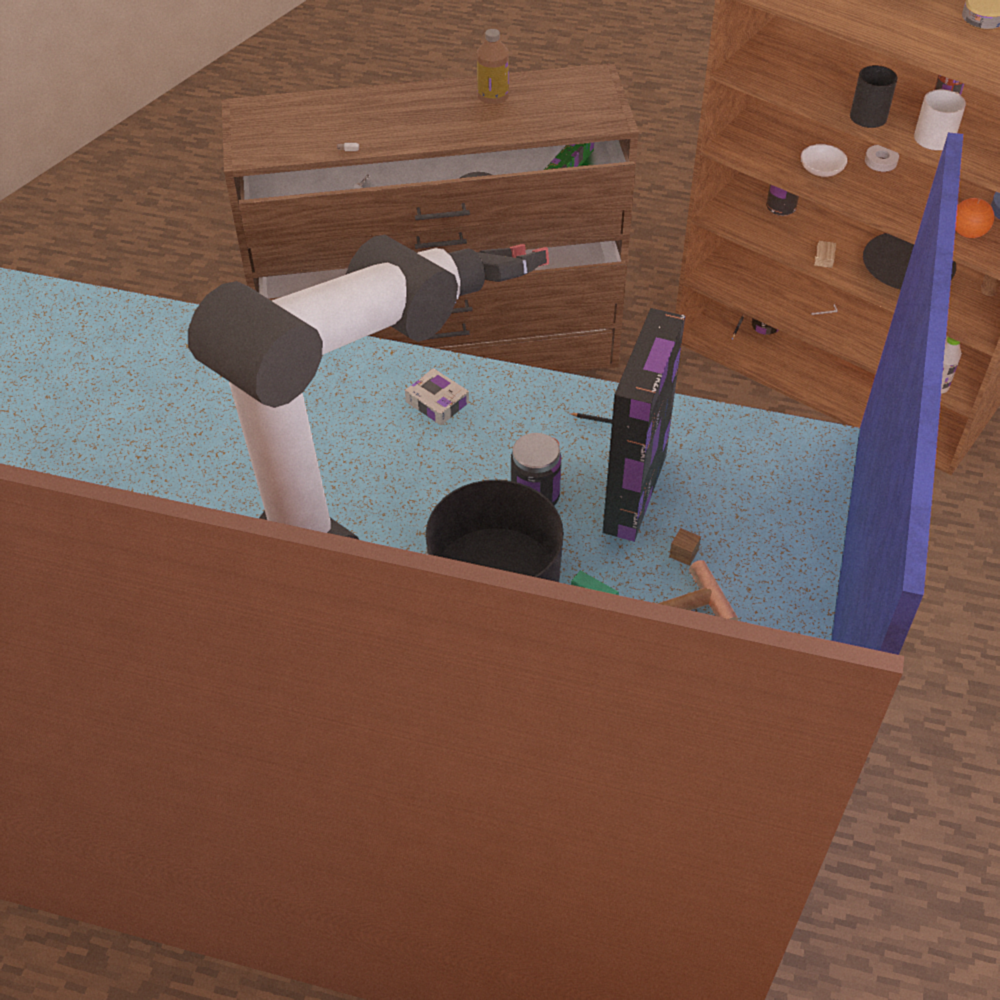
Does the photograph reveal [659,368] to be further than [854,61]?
No

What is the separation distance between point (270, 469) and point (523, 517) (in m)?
0.49

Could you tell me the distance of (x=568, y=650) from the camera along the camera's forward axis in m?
1.40

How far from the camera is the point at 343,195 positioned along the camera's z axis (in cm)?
283.6

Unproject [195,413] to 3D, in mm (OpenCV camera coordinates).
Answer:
(-509, -145, 2254)

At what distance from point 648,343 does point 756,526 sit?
1.222 ft

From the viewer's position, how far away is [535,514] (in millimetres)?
2031

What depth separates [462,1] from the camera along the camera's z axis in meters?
4.61

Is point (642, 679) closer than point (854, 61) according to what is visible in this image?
Yes

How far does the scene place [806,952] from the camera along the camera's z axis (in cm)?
251.5

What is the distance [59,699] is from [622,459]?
2.784ft

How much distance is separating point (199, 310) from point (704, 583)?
86.2 centimetres

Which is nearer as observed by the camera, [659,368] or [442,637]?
[442,637]

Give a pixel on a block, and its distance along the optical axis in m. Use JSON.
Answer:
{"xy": [685, 546], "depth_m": 2.027}

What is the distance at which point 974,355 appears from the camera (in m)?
3.21

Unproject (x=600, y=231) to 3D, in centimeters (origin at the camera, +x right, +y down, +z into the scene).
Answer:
(23.2, -62.1, 311.5)

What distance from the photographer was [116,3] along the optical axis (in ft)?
12.96

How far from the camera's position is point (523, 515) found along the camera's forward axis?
2050 mm
